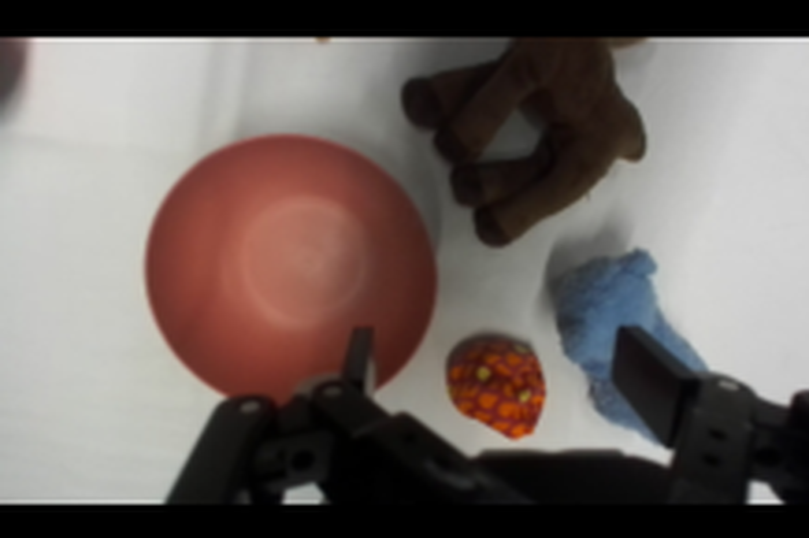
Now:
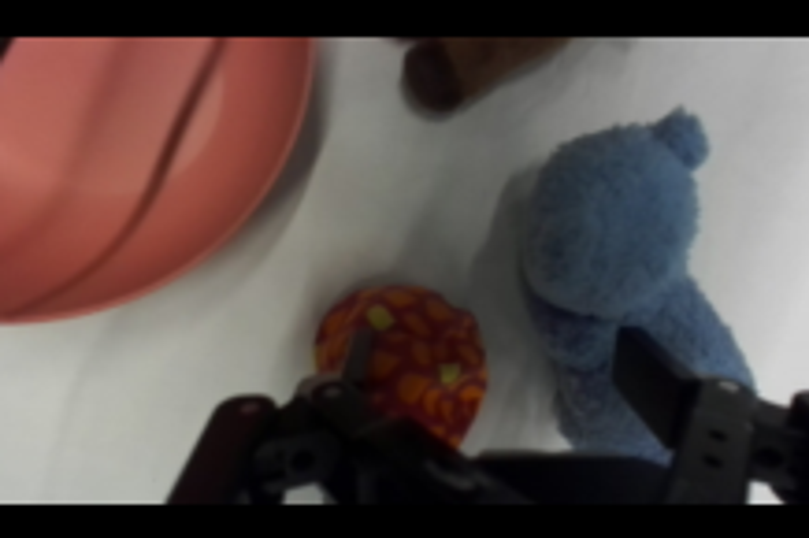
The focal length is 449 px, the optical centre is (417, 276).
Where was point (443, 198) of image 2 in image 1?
[506, 284]
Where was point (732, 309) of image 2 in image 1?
[707, 316]
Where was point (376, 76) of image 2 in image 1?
[457, 223]
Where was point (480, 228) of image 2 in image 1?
[531, 297]
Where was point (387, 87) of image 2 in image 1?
[465, 228]
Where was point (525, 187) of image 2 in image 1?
[556, 268]
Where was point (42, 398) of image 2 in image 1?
hidden
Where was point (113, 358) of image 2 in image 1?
hidden
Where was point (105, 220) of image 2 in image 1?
[330, 335]
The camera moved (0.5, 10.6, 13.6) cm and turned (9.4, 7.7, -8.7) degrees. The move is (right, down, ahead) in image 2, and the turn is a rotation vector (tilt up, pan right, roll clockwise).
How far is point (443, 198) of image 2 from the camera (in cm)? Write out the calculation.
Match in image 1: (506, 284)
Lens distortion: small
Without the rotation = (506, 284) rotated by (-9.4, -7.7, 8.7) degrees = (438, 367)
Disparity in y = 367 − 198 = 169 px
Pixels from centre = 367 − 276 = 91 px
Depth = (focal length × move down − pixels from centre × move ahead) ÷ disparity = (449 × 10.6 − 91 × 13.6) ÷ 169 = (4759.4 − 1237.6) ÷ 169 = 3521.8 ÷ 169 = 20.8 cm
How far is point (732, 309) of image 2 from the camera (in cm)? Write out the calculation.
Match in image 1: (707, 316)
Lens distortion: small
Without the rotation = (707, 316) rotated by (-9.4, -7.7, 8.7) degrees = (622, 424)
Disparity in y = 424 − 309 = 115 px
Pixels from centre = 424 − 276 = 148 px
Depth = (focal length × move down − pixels from centre × move ahead) ÷ disparity = (449 × 10.6 − 148 × 13.6) ÷ 115 = (4759.4 − 2012.8) ÷ 115 = 2746.6 ÷ 115 = 23.9 cm
